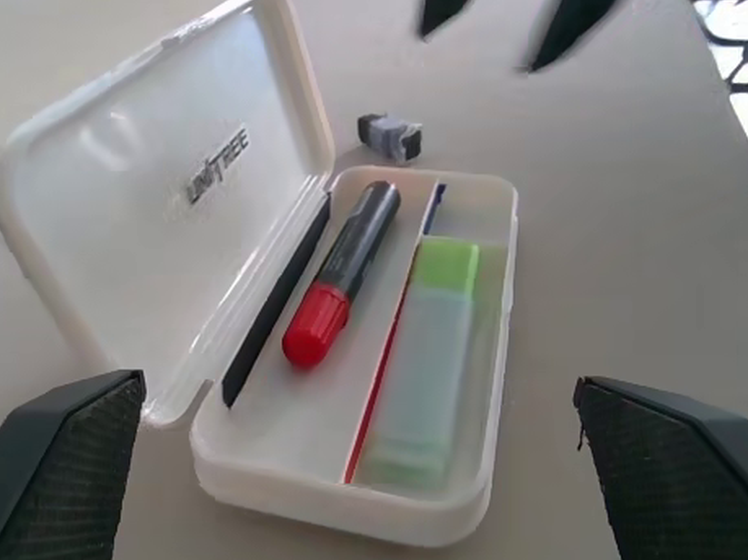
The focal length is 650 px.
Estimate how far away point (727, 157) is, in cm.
33.3
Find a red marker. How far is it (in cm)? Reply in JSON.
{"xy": [321, 316], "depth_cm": 22.5}
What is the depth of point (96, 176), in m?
0.17
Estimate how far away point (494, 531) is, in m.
0.17
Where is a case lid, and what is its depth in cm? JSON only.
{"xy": [154, 199], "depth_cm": 19.0}
